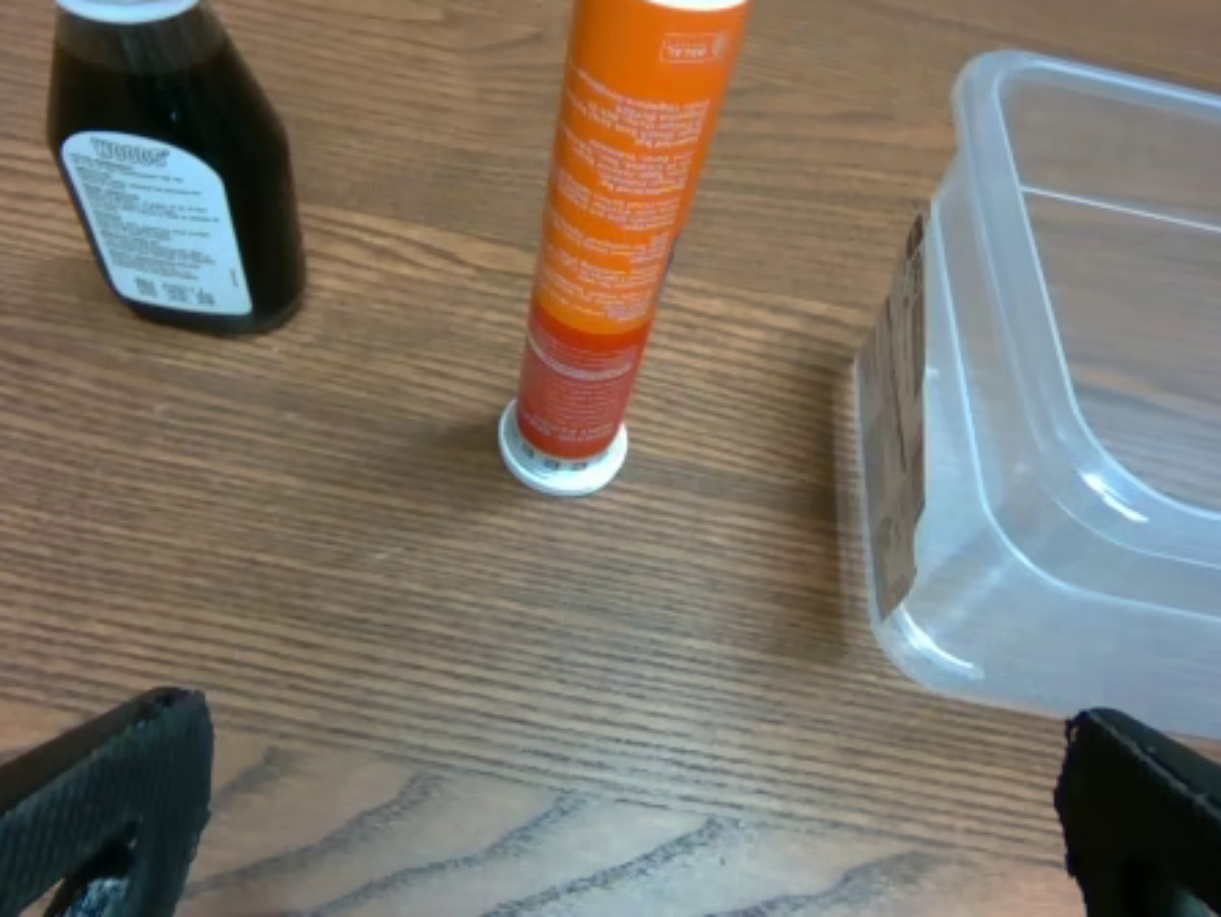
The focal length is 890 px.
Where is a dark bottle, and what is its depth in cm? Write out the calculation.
Pixel: (165, 127)
Opposite edges: (51, 144), (274, 115)
Apparent size = √((274 - 51)² + (144 - 115)²) = 225 px
Real size ≈ 4.7 cm
Distance from the camera = focal length · real size / apparent size = 890 · 4.7 / 225 = 18.6 cm
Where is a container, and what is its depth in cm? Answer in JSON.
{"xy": [1186, 406], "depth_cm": 29.8}
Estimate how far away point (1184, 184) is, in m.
0.23
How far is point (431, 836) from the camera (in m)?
0.18
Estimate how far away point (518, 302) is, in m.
0.27
